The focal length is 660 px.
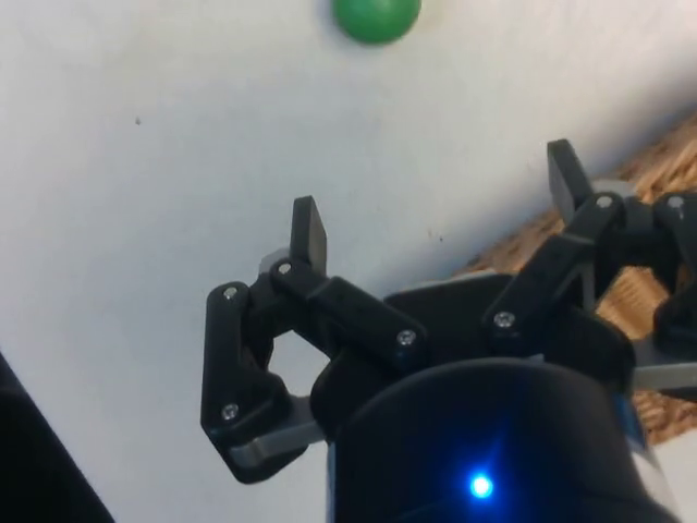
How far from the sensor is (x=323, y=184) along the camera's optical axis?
40.7 centimetres

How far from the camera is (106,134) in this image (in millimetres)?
393

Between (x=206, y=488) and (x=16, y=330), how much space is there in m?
0.218

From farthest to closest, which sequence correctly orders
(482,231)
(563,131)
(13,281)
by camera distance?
(13,281)
(482,231)
(563,131)

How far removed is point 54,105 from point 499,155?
0.259m

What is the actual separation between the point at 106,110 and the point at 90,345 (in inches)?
7.60

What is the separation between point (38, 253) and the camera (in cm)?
44.7

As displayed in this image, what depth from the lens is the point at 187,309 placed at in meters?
0.472

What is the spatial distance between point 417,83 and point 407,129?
27 mm

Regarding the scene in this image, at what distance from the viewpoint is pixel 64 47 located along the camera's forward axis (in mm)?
364

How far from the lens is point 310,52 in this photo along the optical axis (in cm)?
35.9

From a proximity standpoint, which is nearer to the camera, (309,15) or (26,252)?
(309,15)

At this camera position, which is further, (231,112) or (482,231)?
(482,231)

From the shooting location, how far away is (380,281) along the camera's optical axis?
0.450m

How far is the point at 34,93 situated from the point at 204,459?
0.329 metres

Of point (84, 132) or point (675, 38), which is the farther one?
point (84, 132)

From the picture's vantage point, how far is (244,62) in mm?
364

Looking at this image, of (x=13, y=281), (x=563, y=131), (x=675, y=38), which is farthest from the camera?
(x=13, y=281)

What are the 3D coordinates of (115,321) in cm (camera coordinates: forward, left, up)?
(48.1, 17.0, -3.5)

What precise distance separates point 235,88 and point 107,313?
7.90 inches

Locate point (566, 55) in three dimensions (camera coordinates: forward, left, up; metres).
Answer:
(0.355, -0.115, 0.116)

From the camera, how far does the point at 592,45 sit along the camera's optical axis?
0.351 m

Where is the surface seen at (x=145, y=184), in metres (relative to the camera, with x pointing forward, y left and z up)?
(0.412, 0.127, 0.055)
